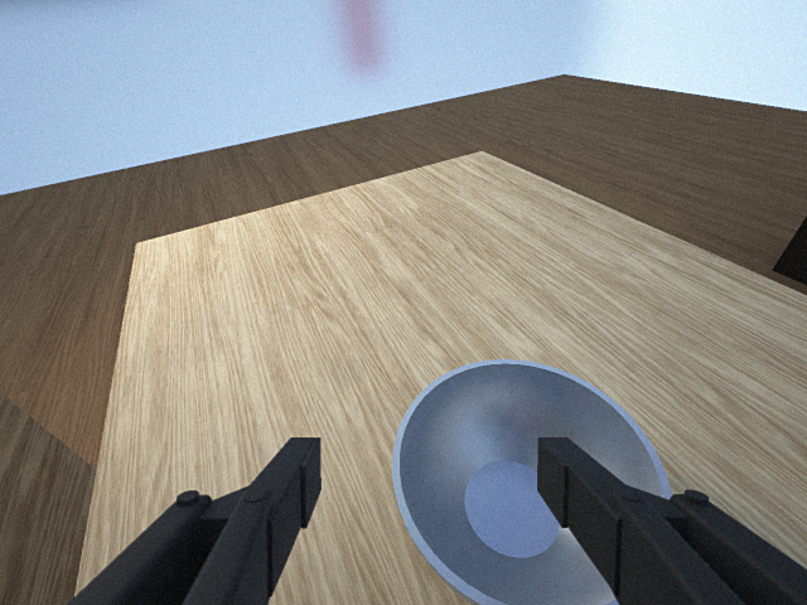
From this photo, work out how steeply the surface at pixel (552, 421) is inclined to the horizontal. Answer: 54 deg.
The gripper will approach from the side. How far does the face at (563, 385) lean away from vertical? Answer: 6 deg.
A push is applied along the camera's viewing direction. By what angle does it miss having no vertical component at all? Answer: 39 deg.
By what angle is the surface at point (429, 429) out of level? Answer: 65 deg.
